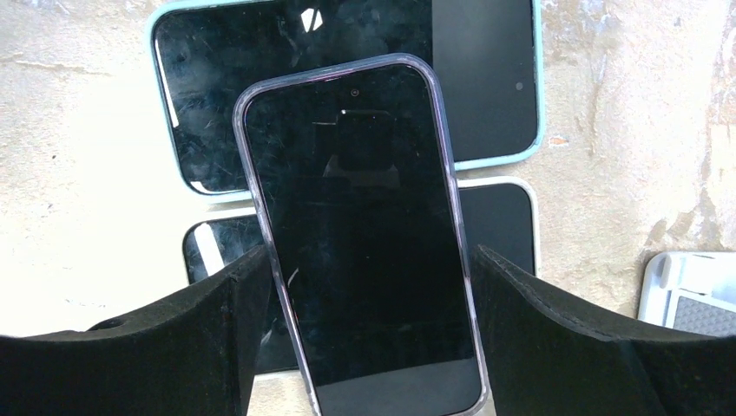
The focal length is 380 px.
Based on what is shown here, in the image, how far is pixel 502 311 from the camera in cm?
11.0

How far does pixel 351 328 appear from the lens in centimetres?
15.2

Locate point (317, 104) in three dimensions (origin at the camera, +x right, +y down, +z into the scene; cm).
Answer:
(-2.1, -3.9, 13.5)

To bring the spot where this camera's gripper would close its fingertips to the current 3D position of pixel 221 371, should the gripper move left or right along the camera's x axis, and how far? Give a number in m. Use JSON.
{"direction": "left", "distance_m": 0.038}

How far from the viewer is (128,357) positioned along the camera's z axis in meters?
0.06

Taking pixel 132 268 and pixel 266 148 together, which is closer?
pixel 266 148

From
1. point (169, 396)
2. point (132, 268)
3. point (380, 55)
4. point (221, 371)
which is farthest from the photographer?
point (132, 268)

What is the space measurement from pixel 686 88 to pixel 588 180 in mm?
60

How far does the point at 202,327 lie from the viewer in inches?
3.43

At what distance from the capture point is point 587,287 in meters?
0.18

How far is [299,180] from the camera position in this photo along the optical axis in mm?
140

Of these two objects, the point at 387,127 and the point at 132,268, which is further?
the point at 132,268

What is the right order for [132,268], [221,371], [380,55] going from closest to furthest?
[221,371]
[380,55]
[132,268]

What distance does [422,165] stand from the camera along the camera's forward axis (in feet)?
0.47

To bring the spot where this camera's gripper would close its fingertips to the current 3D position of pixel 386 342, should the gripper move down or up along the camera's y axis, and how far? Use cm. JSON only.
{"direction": "down", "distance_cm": 3.8}

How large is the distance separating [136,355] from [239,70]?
11.2 cm

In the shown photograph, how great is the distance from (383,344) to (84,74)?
6.38 inches

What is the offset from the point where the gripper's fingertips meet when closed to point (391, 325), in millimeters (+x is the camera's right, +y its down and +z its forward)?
(8, 30, 3)

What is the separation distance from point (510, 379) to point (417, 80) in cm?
10.2

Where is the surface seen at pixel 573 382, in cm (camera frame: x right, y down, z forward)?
(3.8, 3.2, 7.2)

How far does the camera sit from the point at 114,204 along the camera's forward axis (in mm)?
158

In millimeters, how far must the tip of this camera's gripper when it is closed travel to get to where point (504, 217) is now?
59

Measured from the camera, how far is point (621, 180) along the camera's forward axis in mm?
174

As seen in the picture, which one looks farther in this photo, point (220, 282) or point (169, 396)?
point (220, 282)

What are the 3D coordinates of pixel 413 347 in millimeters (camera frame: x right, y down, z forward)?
(16, 55, 155)

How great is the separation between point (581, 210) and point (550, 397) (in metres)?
0.12

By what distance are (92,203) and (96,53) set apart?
0.199ft
